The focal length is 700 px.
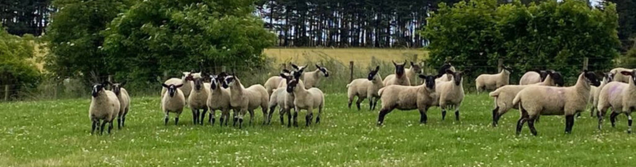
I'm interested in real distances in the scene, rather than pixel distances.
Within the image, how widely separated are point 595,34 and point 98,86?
25.2 m

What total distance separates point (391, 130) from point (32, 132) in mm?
9607

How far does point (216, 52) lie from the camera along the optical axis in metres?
36.7

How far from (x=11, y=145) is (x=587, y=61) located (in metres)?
26.3

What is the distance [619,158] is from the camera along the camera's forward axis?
39.4ft

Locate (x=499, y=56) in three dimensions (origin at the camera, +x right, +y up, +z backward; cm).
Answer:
(913, 135, -3509)

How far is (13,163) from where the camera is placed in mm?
12992

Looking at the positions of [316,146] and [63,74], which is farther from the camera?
[63,74]

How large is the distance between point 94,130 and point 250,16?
84.9 feet

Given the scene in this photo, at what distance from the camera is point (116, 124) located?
2008 centimetres

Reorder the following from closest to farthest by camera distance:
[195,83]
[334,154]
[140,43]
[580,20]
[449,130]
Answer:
[334,154] → [449,130] → [195,83] → [580,20] → [140,43]

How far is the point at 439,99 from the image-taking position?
19234 millimetres

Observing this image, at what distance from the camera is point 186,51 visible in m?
38.4

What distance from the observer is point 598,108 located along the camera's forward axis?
1672 centimetres

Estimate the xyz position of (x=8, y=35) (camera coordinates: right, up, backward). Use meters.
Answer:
(-21.67, 3.37, -48.84)

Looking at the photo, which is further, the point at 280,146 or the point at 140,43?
the point at 140,43

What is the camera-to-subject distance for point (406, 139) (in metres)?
14.9

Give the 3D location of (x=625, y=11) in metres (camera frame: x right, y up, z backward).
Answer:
(31.27, 7.35, -70.81)

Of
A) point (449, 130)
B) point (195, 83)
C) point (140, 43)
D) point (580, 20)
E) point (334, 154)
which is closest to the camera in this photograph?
point (334, 154)

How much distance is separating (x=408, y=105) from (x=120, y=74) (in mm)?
26168

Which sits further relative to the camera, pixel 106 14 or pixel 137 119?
pixel 106 14

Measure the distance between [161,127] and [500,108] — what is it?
8897mm

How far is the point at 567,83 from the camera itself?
3300cm
